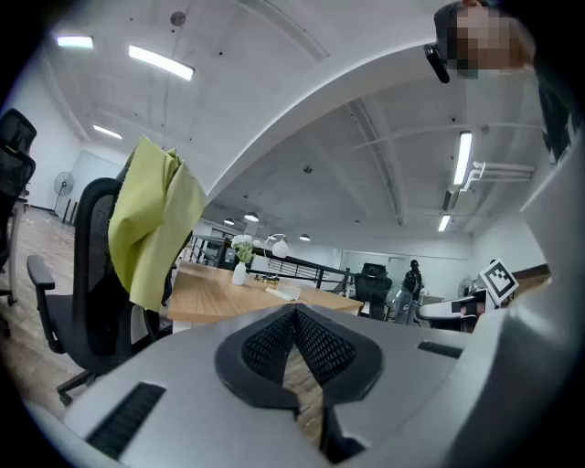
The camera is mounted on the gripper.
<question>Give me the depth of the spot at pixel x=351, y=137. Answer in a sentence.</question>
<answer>Measured from the camera, the spot at pixel x=351, y=137 is 234 centimetres away.</answer>
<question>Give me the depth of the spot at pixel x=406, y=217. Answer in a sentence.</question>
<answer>Measured from the camera, the spot at pixel x=406, y=217 is 454 centimetres away.</answer>
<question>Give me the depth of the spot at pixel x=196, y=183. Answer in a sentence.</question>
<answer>Measured from the camera, the spot at pixel x=196, y=183 is 45 centimetres away.</answer>
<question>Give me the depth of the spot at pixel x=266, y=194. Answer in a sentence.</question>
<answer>Measured from the camera, the spot at pixel x=266, y=194 is 506 centimetres away.</answer>
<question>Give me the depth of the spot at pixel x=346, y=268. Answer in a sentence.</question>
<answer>Measured from the camera, the spot at pixel x=346, y=268 is 637 centimetres away.</answer>
